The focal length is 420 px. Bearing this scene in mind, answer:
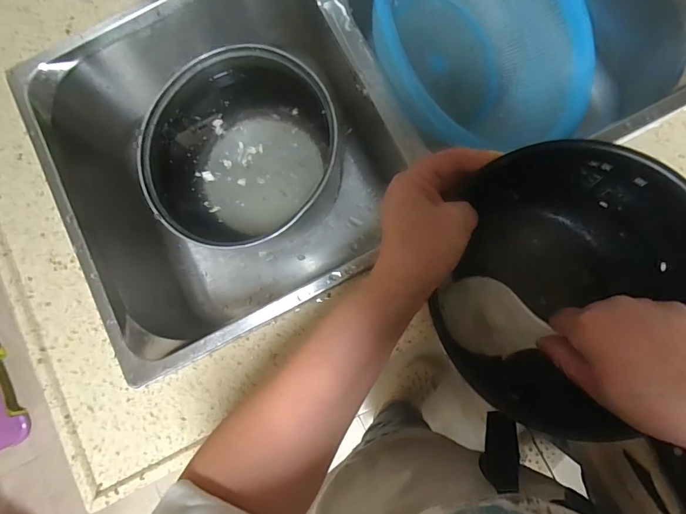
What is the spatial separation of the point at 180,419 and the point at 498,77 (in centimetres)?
57.5

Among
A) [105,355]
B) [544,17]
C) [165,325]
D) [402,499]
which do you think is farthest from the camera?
[544,17]

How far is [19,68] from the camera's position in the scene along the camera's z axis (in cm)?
47.7

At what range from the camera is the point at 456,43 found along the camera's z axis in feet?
1.845

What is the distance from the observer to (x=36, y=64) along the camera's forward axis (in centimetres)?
47.0

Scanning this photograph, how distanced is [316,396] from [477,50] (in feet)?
1.703

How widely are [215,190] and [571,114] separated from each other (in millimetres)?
451

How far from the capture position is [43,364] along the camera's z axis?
1.452 feet

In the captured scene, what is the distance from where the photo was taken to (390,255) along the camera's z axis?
0.889ft

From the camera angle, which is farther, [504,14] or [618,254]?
[504,14]

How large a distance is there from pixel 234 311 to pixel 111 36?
1.204 ft

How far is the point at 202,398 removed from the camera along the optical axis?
41.9 centimetres

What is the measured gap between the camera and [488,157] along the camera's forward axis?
12.09 inches

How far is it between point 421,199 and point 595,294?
0.220 m

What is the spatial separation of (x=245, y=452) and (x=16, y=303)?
0.341 meters

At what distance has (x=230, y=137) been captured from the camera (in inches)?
23.56

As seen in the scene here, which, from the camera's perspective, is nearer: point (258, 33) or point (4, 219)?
point (4, 219)

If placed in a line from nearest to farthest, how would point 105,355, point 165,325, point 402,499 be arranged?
point 402,499 → point 105,355 → point 165,325

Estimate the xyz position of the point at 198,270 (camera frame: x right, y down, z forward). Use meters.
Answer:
(-0.201, 0.018, 0.589)

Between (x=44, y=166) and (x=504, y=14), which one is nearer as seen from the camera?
(x=44, y=166)

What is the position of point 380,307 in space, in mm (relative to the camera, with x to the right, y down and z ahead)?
(24, 32, 270)

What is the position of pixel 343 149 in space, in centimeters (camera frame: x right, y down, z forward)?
(0.1, -15.2, 60.1)

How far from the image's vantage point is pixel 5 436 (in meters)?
1.304
